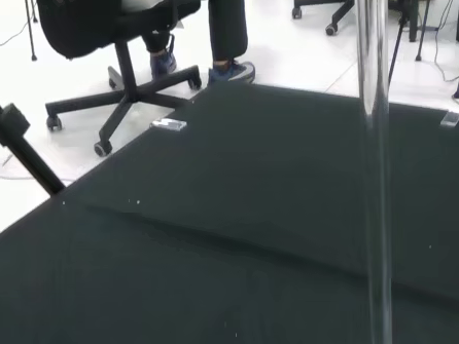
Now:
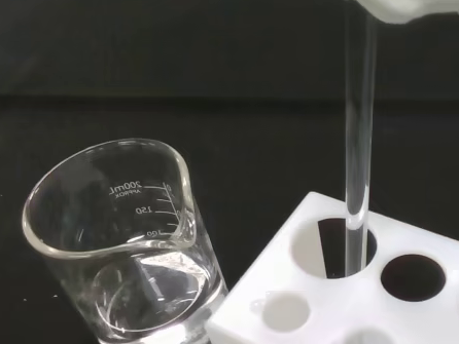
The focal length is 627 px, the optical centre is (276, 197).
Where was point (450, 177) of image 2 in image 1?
out of view
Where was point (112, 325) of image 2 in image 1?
out of view
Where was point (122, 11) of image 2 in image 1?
[341, 184]
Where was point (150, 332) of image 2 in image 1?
out of view
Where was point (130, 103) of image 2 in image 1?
[348, 274]
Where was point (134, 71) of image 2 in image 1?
[351, 244]
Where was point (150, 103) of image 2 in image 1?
[366, 279]
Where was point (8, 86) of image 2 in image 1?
[243, 232]
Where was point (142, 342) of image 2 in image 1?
out of view
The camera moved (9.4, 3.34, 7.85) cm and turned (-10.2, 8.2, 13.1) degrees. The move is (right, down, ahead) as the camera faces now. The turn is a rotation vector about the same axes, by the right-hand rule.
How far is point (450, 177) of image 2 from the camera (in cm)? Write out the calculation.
Same point in image 1: out of view, so can't triangulate
Depth by eye ≈ 36.2 cm
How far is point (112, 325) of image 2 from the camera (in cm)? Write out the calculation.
Same point in image 1: out of view, so can't triangulate
Depth by eye ≈ 26.9 cm
